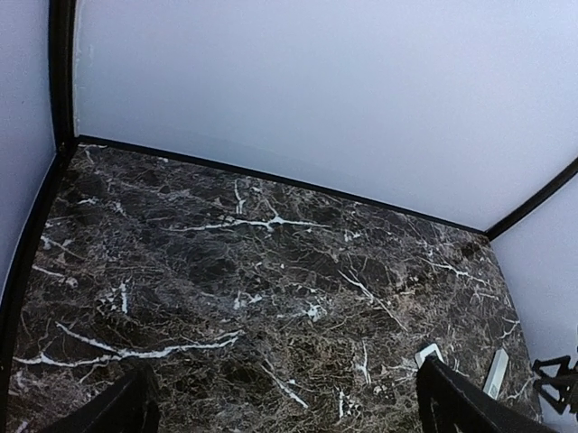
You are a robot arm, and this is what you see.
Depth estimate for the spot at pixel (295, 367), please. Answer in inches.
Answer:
About 14.9 inches.
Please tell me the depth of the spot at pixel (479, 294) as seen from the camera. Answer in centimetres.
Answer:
About 65.2 centimetres.
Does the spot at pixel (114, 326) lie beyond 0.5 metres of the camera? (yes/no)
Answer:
No.
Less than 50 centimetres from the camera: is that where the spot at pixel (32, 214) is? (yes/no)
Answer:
Yes.
